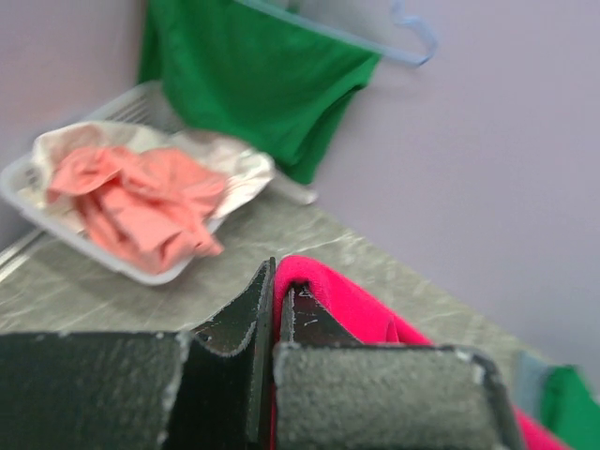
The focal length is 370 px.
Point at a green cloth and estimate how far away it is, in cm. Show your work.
Location: (248, 75)
Opposite edges: (146, 18), (340, 119)
Apparent size = sqrt((340 - 146)^2 + (119 - 18)^2) = 219 px
Physical size: about 33.4 cm
Depth = focal length * physical size / apparent size = 370 * 33.4 / 219 = 56.4 cm
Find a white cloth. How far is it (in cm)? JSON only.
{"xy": [226, 155], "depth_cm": 66.3}
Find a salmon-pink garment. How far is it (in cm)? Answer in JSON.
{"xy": [144, 203], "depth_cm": 50.5}
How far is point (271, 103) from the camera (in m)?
0.594
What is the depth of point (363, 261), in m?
0.780
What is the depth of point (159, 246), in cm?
45.6
